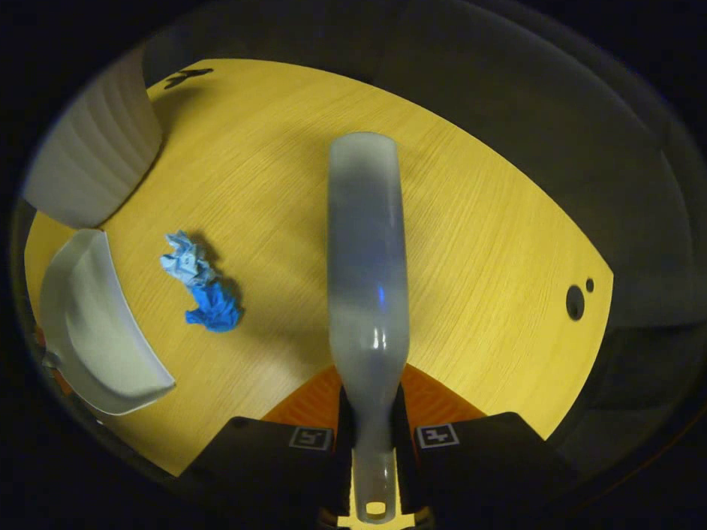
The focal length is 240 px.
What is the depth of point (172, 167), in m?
0.184
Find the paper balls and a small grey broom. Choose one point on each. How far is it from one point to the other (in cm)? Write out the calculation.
Paper balls: at (200, 286), depth: about 15.2 cm
Small grey broom: at (365, 245), depth: about 9.7 cm
Gap in the image plane: about 12.8 cm
Depth gap = 15.2 - 9.7 = 5.5 cm
Distance = sqrt(gap in the image plane^2 + depth gap^2) = sqrt(12.8^2 + 5.5^2) = 13.9 cm
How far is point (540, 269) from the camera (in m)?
0.241
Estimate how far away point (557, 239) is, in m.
0.262
